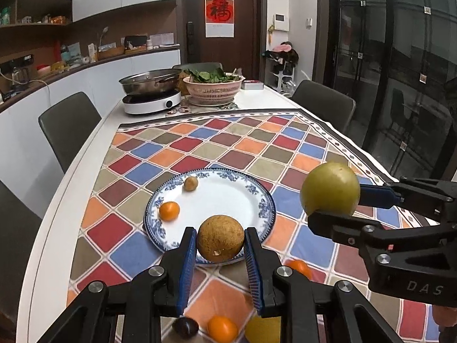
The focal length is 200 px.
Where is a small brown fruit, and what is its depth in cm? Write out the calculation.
Position in the image: (221, 235)
Edge pixels: (220, 215), (220, 262)
Apparent size = 262 - 215 = 47 px
True size: about 2.6 cm
Depth = focal length * true size / apparent size = 200 * 2.6 / 47 = 11.1 cm
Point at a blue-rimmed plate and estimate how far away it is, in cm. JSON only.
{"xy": [225, 191], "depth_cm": 38.1}
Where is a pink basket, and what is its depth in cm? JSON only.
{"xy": [204, 94], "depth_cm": 71.7}
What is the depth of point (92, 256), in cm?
26.5
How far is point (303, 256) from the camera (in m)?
0.271
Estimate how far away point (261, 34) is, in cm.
183.6
